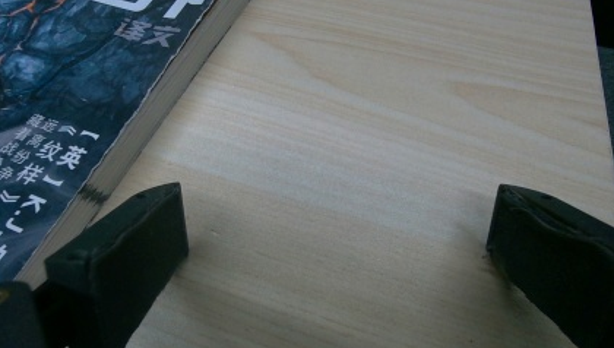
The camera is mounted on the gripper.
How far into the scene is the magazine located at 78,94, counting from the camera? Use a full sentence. The z-distance from the camera to the magazine located at 78,94 is 12.9 centimetres.
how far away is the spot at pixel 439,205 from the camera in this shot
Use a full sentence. The distance between the lens and the spot at pixel 439,205 is 11.0 centimetres.
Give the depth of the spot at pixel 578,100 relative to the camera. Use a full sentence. The camera is separated from the spot at pixel 578,100 by 13.2 centimetres.
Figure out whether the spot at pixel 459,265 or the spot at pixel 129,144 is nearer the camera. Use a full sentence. Of the spot at pixel 459,265 and the spot at pixel 129,144, the one nearer the lens is the spot at pixel 459,265.
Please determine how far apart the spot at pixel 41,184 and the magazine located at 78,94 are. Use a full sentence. The spot at pixel 41,184 and the magazine located at 78,94 sit about 4.1 centimetres from each other.
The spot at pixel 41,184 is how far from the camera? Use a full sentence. The photo places the spot at pixel 41,184 at a depth of 11.1 centimetres.
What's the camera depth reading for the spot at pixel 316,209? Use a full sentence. The distance between the camera and the spot at pixel 316,209 comes out to 11.0 centimetres.
